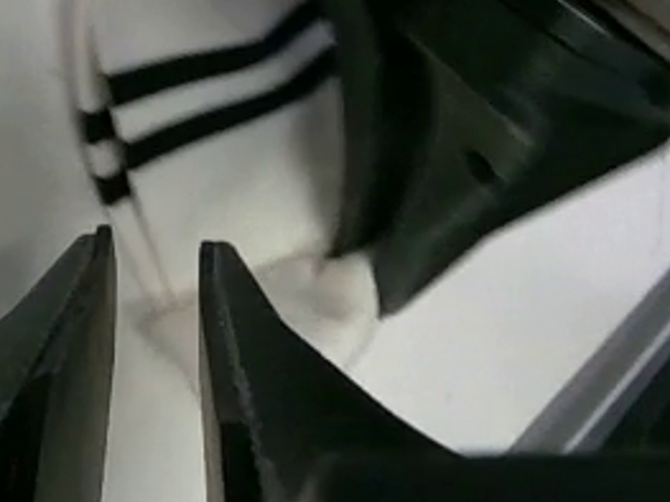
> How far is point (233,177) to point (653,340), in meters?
approx. 0.215 meters
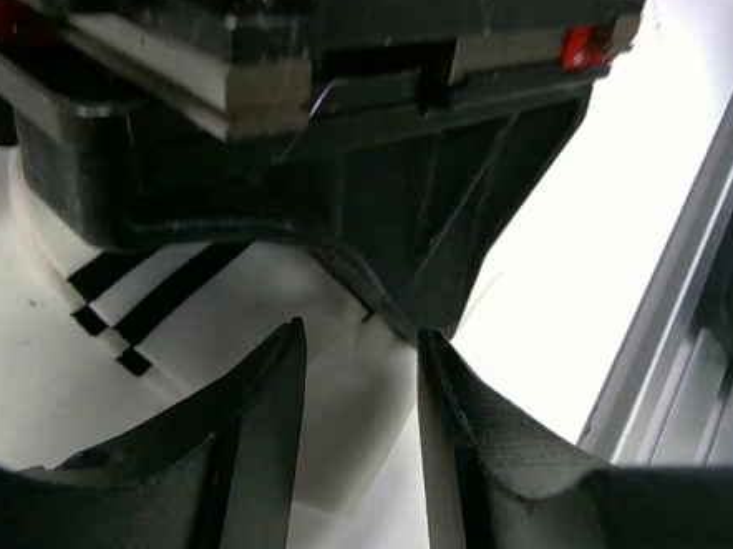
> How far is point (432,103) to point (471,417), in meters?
approx. 0.045 meters
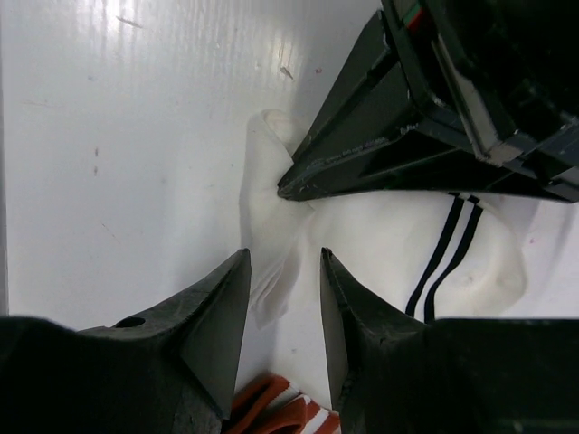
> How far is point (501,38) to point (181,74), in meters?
approx. 0.118 meters
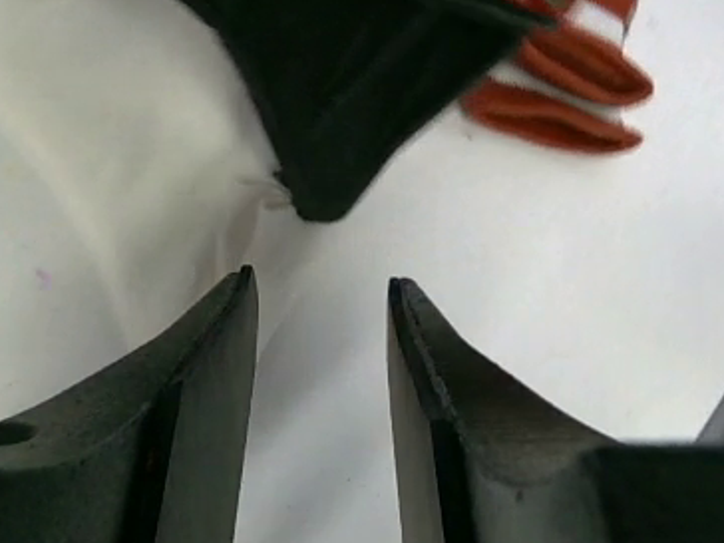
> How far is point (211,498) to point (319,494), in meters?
approx. 0.107 meters
